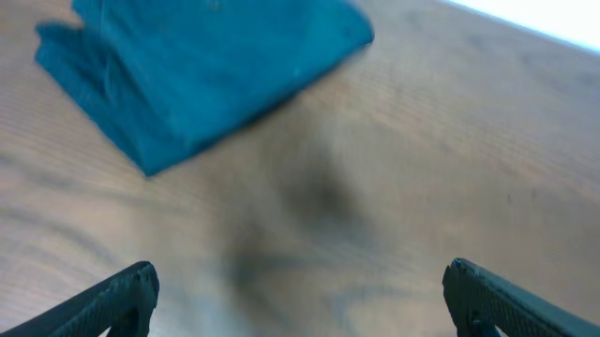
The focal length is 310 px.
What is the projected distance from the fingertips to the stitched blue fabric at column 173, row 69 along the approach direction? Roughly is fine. approx. 9 inches
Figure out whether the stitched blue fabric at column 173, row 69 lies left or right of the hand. left
